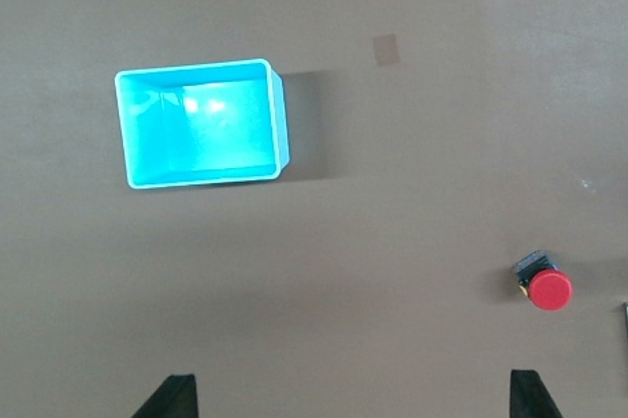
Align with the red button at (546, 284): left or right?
Right

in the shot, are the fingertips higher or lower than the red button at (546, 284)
Lower

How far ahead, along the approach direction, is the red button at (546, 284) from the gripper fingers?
Approx. 30.6cm

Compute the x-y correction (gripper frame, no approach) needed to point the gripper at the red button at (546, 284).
15.0cm right, 5.4cm down

